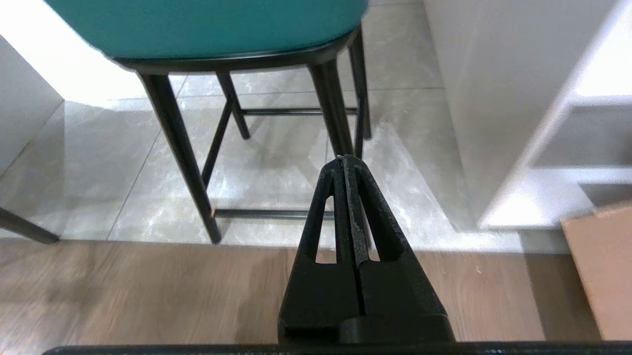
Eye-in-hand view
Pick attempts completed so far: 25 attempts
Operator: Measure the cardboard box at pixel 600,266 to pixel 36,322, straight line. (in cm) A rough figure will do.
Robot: 123
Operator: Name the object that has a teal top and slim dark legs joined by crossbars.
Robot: It is a chair or stool.
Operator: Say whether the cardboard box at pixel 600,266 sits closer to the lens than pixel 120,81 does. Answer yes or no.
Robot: yes
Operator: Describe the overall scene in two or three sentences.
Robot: A black gripper points forward over an indoor floor, towards a chair or stool with a teal seat and thin dark legs. The floor changes from brown wood-look flooring nearby to grey tiles further away. White furniture panels stand on the right, with a brown cardboard-like item at the right edge.
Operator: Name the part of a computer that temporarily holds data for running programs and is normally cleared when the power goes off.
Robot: RAM
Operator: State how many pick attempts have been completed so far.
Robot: 25 attempts
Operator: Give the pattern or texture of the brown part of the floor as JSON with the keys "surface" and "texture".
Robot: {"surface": "brown floor", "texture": "wood grain"}
